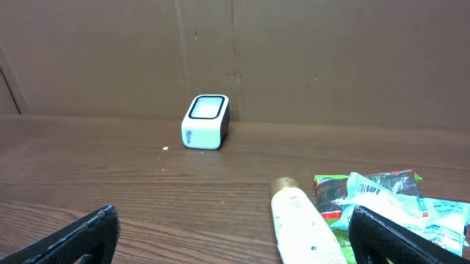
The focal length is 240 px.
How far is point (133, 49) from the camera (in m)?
0.673
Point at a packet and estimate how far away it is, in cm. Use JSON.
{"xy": [433, 217], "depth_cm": 22.9}
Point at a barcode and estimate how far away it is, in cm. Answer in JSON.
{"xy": [366, 188], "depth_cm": 27.9}
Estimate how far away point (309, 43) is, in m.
0.540
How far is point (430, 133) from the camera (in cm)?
52.0
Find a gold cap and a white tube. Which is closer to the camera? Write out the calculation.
Gold cap: at (283, 182), depth ≈ 33.8 cm
White tube: at (307, 243), depth ≈ 25.4 cm
Depths: 25.4 < 33.8
Closer to the camera: white tube
